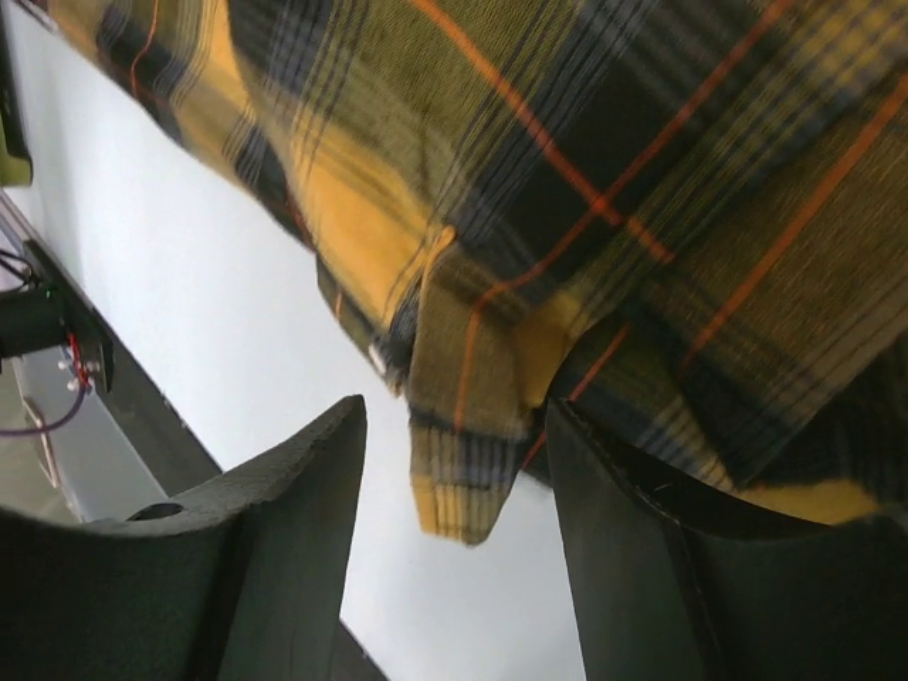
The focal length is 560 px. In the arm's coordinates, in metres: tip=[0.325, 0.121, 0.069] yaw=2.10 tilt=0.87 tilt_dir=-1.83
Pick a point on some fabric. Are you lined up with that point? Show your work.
Fabric: pixel (629, 209)
Where the gripper would land if lowered vertically: (464, 391)
Gap right in the picture ~ 0.043 m
Gap up in the picture ~ 0.052 m
Picture right, in the arm's axes = (cos(yaw), sin(yaw)) = (cos(2.10), sin(2.10)) = (-0.505, 0.863)
Picture up, in the arm's axes = (-sin(yaw), cos(yaw)) = (-0.863, -0.505)
Move = gap right * picture right + gap up * picture up = 0.043 * (-0.505, 0.863) + 0.052 * (-0.863, -0.505) = (-0.067, 0.011) m
Goal = tip + move = (0.325, 0.121) + (-0.067, 0.011) = (0.258, 0.132) m
Distance to move = sqrt((-0.067)**2 + 0.011**2) = 0.068 m
Lined up (within 0.02 m)? 0.068 >= 0.02, so no
